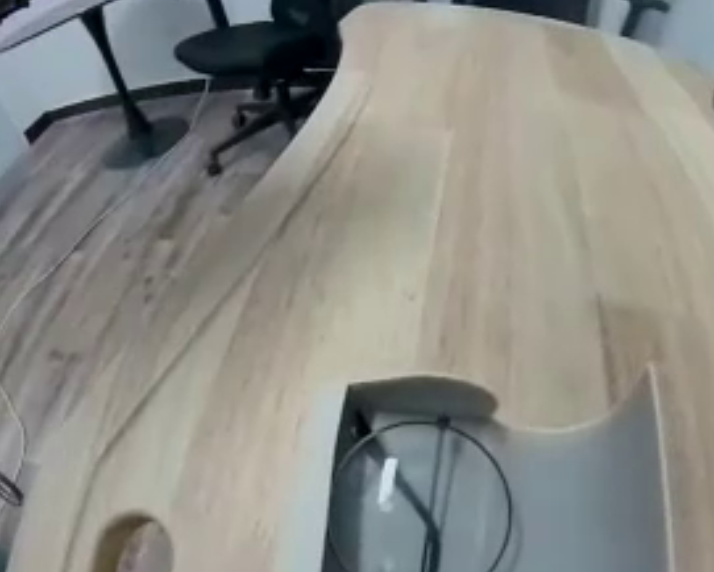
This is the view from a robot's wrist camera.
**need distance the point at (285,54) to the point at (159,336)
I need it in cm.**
136.7 cm.

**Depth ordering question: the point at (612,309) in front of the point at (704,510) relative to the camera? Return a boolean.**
False

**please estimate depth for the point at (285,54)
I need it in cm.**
129.9 cm.

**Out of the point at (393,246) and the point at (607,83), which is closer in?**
The point at (393,246).

